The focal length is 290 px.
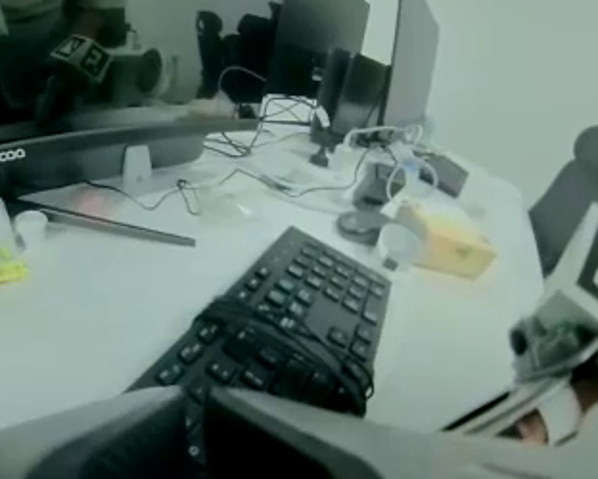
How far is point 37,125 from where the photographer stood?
151 mm

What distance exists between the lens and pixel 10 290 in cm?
15.7

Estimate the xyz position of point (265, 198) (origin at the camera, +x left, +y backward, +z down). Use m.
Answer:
(0.048, -0.431, -0.062)

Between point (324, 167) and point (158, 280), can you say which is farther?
point (324, 167)

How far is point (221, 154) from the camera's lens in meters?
0.54

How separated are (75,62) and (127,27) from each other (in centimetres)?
5.3

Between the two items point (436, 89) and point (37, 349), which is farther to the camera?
point (436, 89)

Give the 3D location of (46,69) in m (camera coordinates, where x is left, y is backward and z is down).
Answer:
(0.171, -0.138, -0.132)

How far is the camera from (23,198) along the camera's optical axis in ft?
0.76

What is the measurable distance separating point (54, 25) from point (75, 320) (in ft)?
0.75

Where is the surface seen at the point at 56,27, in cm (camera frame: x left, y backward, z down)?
(15.6, -12.9, -15.9)

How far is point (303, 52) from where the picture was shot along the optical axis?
764 millimetres

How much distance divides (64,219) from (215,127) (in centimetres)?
20.2

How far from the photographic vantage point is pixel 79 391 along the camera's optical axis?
134 millimetres

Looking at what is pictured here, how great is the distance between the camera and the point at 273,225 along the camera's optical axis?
0.38 metres

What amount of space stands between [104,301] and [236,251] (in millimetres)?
150

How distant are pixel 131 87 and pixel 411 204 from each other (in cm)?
38.9

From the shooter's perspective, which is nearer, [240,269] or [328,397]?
[328,397]

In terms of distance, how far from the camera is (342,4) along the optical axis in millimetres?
813

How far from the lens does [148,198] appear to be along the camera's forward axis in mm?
336

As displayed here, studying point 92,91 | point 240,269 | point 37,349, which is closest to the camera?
point 37,349

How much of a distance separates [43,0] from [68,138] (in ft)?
0.36

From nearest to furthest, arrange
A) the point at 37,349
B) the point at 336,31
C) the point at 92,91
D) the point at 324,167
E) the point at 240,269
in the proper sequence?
the point at 37,349 < the point at 92,91 < the point at 240,269 < the point at 324,167 < the point at 336,31
